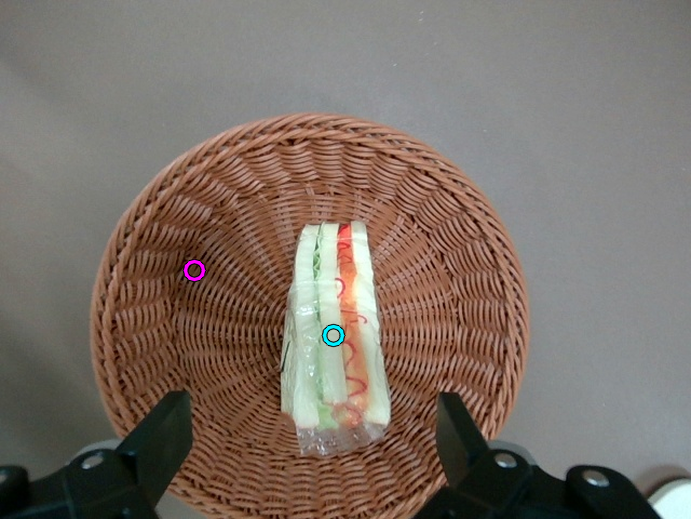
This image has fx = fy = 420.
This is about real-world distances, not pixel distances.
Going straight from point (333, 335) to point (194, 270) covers 136 mm.
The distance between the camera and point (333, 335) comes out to 237 mm.
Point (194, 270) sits 314 mm from the camera.
